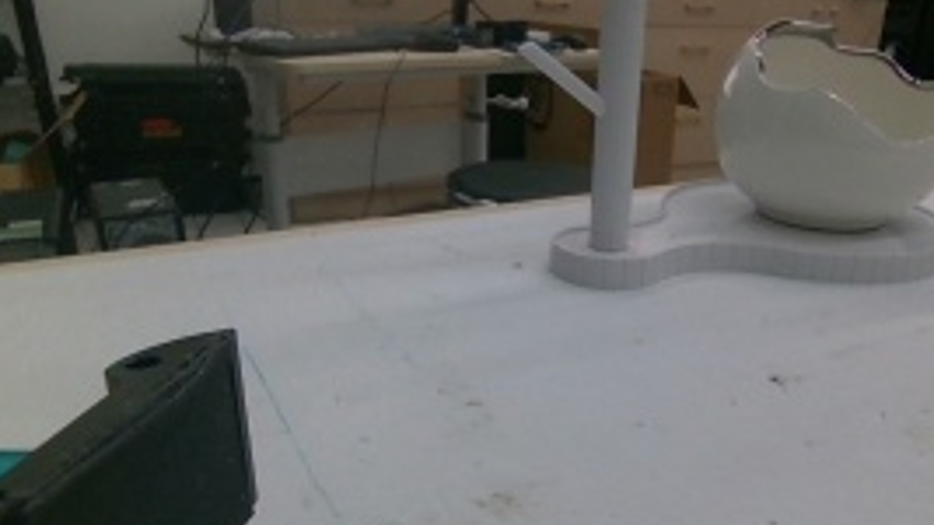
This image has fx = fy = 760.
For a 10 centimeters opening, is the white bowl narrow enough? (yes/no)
no

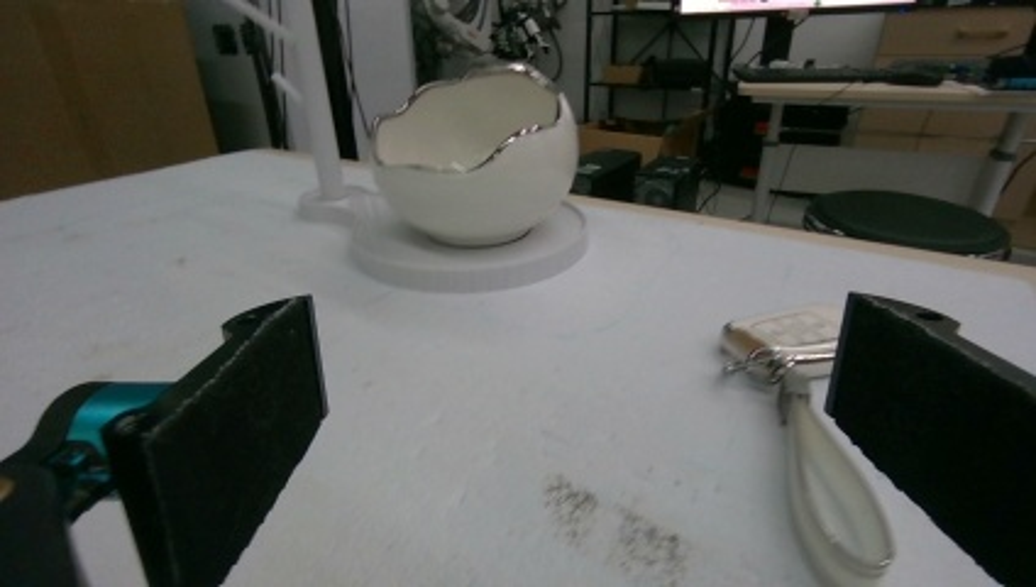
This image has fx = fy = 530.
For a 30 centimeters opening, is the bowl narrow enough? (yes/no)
yes

